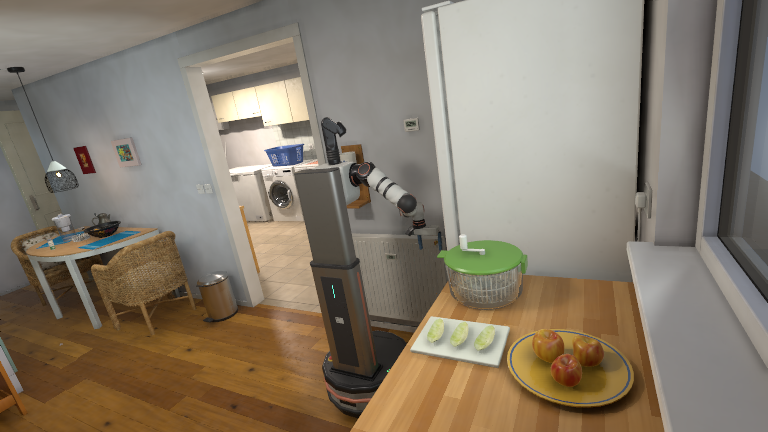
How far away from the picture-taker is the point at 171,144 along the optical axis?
321.2 centimetres

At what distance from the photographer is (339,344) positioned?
1974 millimetres

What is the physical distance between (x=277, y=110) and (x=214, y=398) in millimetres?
4319

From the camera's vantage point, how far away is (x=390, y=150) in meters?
2.324

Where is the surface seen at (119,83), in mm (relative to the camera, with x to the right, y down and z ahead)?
(-2242, -1123, 3253)

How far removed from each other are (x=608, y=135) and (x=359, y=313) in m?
1.277

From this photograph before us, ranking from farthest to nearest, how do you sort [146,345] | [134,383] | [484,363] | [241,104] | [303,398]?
[241,104]
[146,345]
[134,383]
[303,398]
[484,363]

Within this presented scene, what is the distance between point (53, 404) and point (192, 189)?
1.741 meters

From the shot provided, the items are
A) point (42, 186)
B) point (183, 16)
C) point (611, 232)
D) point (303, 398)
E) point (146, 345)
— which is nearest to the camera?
point (611, 232)

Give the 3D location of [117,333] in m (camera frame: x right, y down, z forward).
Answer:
(-2.327, 1.026, 3.352)

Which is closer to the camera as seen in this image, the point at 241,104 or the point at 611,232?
the point at 611,232

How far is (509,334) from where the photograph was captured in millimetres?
1074

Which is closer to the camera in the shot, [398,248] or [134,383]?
[398,248]

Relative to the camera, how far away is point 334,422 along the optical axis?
2.039 meters

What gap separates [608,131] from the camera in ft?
3.901

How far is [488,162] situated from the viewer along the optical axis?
138.5 centimetres

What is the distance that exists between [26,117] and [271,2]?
3.633 meters

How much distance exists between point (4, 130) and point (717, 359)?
644.7 cm

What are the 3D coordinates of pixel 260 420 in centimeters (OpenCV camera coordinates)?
(-68.6, 113.6, 213.3)

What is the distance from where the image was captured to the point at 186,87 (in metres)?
2.900

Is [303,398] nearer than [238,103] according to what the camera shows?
Yes

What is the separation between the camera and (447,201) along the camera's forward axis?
1.506 meters

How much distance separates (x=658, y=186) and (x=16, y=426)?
3588mm
